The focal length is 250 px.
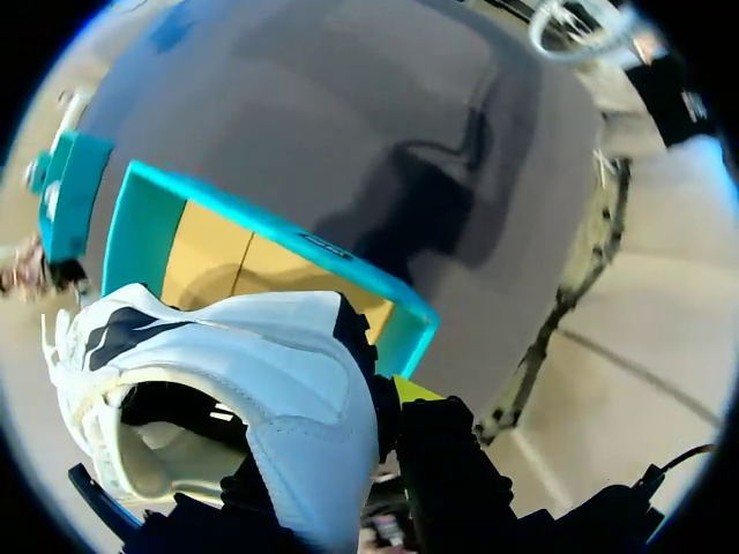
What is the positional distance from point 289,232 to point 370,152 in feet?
0.56

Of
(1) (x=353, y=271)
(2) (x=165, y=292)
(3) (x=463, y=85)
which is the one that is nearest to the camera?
(1) (x=353, y=271)

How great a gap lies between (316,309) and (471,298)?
26.2 cm

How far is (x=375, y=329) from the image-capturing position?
31.5 cm

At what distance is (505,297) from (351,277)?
0.26 m

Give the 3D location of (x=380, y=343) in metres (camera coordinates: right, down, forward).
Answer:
(0.017, 0.078, 0.308)

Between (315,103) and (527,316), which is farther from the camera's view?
(527,316)

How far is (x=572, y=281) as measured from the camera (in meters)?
1.01

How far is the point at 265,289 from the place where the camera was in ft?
1.01

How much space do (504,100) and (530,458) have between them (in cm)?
147.4

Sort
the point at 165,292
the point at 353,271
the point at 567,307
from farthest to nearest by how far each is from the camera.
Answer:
the point at 567,307, the point at 165,292, the point at 353,271

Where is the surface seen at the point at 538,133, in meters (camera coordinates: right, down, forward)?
(0.288, -0.251, 0.276)

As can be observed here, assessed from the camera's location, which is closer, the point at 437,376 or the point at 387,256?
the point at 387,256

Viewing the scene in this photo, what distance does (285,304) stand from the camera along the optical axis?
0.11 m

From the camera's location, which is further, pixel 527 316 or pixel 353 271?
pixel 527 316

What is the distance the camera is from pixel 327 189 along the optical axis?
29.6 cm

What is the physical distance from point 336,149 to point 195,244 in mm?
247

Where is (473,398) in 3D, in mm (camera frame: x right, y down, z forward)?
(173, 189, 339)

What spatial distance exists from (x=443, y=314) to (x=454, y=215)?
0.13 m

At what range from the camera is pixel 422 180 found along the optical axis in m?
0.29

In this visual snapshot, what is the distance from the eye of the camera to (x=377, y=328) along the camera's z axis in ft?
1.03

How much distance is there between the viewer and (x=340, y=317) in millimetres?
115

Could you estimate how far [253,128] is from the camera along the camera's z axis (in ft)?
0.92
